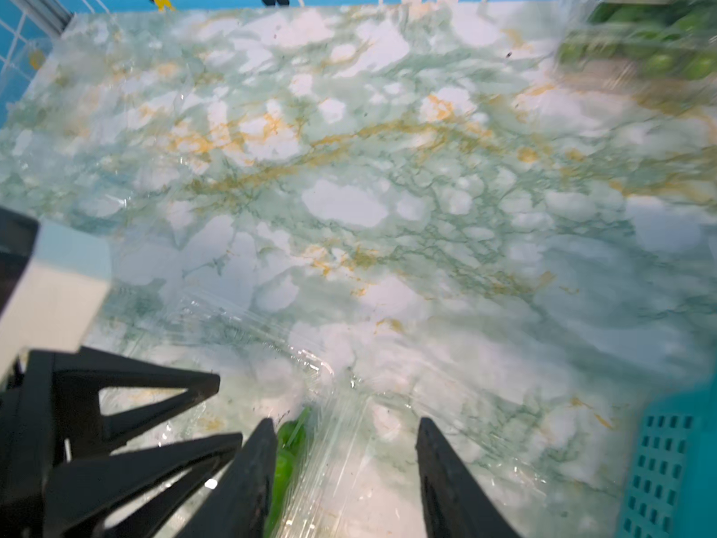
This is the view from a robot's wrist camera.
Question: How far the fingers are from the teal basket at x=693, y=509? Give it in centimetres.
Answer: About 15.5 centimetres.

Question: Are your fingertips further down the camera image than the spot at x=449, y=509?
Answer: No.

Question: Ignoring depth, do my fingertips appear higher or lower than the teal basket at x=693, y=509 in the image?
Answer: Higher.

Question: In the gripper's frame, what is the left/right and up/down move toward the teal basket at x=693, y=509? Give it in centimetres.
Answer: 14.6 centimetres right, 5.2 centimetres down.

